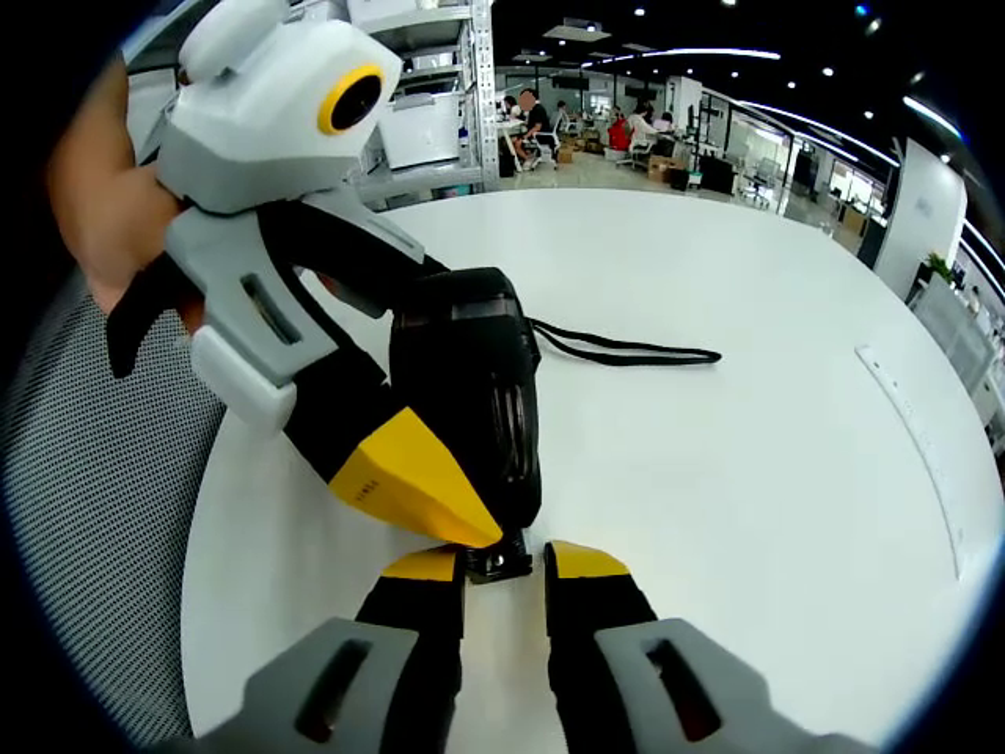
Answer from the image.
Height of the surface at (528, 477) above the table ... 2 in
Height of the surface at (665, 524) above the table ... 0 in
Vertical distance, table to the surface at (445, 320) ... 3 in
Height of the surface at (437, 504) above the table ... 2 in
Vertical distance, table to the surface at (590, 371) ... 0 in
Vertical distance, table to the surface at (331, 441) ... 3 in
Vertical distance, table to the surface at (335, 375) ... 3 in
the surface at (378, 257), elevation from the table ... 3 in
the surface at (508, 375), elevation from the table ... 3 in
